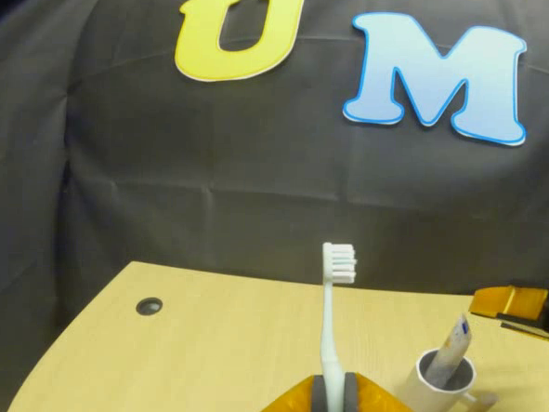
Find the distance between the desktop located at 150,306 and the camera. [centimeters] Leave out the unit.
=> 57.4
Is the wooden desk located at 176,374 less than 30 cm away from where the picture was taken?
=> no
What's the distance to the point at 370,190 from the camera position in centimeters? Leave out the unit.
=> 62.2
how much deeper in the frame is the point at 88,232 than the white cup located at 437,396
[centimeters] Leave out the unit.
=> 57.6
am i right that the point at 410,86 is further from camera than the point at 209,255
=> no
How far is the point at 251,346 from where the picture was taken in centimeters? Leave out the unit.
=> 46.7
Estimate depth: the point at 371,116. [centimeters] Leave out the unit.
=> 57.7
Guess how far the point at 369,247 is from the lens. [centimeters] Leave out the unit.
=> 66.0
